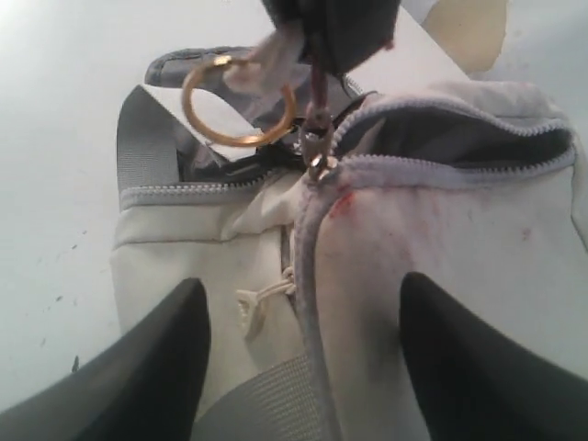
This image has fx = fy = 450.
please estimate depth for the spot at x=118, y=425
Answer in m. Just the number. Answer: 0.066
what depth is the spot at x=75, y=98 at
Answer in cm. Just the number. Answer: 33.7
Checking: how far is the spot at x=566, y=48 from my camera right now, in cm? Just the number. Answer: 49.7
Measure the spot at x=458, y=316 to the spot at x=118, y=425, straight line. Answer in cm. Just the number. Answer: 6.5
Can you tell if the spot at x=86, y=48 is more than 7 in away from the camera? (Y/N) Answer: Y.
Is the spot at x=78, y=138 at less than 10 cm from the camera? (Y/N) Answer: N.
